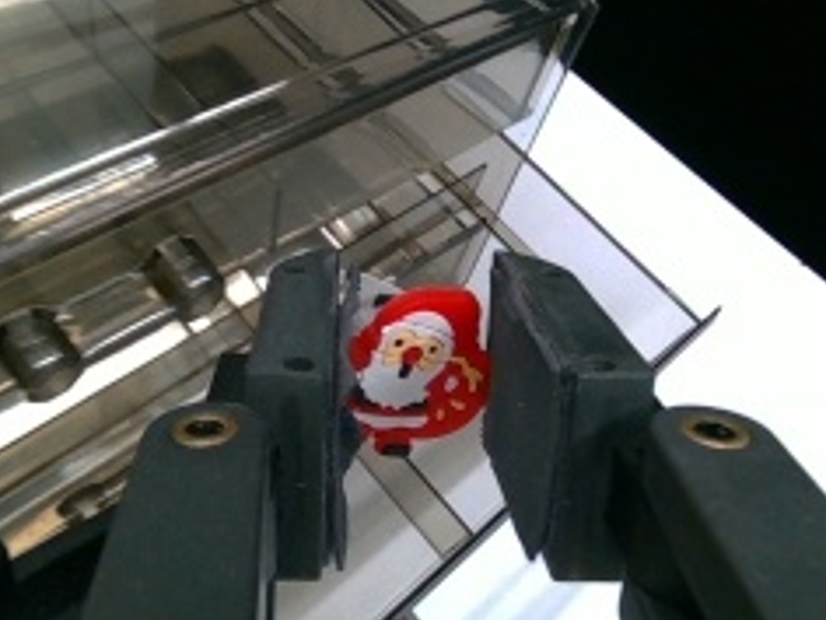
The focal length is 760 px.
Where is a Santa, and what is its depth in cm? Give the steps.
Location: (418, 355)
Edges: (420, 288), (420, 436)
Span in the image = 436 − 288 = 148 px
Physical span ≈ 2.1 cm
Depth = focal length × physical span ÷ span in the image = 760 × 2.1 ÷ 148 = 10.8 cm
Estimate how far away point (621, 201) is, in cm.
28.3
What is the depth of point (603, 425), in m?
0.080
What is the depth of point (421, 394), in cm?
10.4
